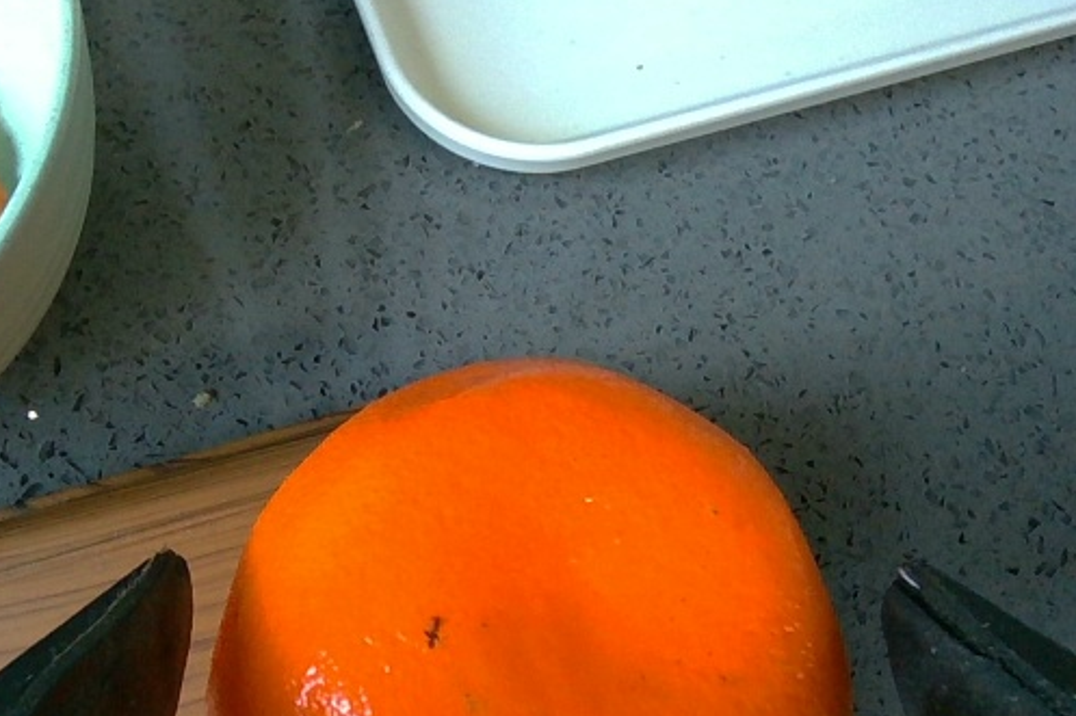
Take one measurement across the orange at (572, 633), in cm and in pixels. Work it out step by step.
True size ≈ 6.3 cm
Endpoints: (219, 633), (841, 633)
Size in pixels = 841 - 219 = 622 px
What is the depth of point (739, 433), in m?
0.167
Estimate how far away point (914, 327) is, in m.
0.178
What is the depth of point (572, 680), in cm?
7.7
